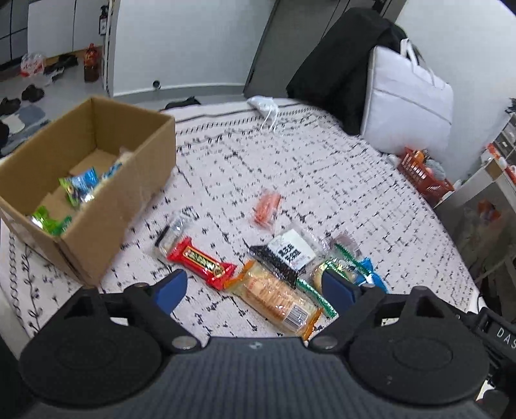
> If a tool sweeps the red bar rightward in the camera image, does the red bar get closer to the black-and-white packet at (287, 251)? Answer in JSON.
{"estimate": "yes"}
> Should someone behind the camera, looking the same way, grab the white bag at (406, 100) with their right or left hand to avoid reaching across their body? Answer in JSON.
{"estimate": "right"}
> After a horizontal mirror of the image, is the red bar found to the left or right of the black-and-white packet at (287, 251)? Answer in JSON.
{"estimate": "right"}
> Would a line sliding down from the top of the photo reach the small orange packet at (268, 206) before the orange cracker pack? Answer in JSON.
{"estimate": "yes"}
> If the cardboard box at (139, 180) slid sideways at a constant speed, which way, left or right, would get it out of the photo sooner? Answer in JSON.
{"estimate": "left"}
> If the photo is cropped starting at the lower edge, would the black coat be removed before the red bar? Answer in JSON.
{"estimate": "no"}
